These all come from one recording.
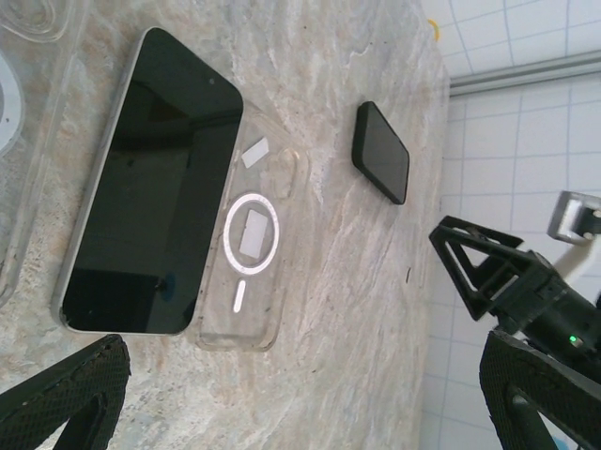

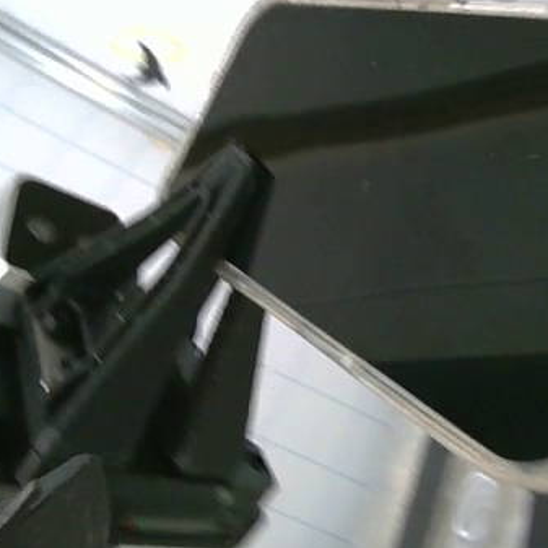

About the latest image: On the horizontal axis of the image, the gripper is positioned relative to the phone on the left.
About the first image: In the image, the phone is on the left.
